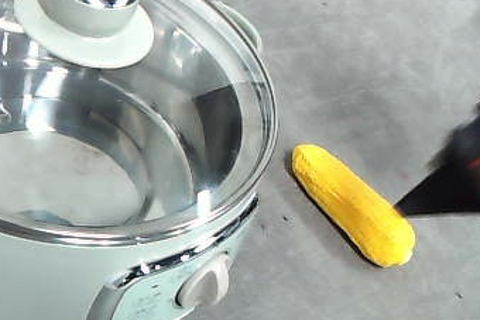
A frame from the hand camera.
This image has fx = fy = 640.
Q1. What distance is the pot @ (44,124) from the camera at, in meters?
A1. 0.472 meters

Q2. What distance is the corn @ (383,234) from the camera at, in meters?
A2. 0.516 meters

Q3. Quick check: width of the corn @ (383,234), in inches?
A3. 1.6 inches

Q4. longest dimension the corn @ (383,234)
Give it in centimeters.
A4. 13.6 centimeters

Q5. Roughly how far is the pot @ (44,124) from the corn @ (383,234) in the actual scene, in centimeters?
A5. 27.5 centimeters

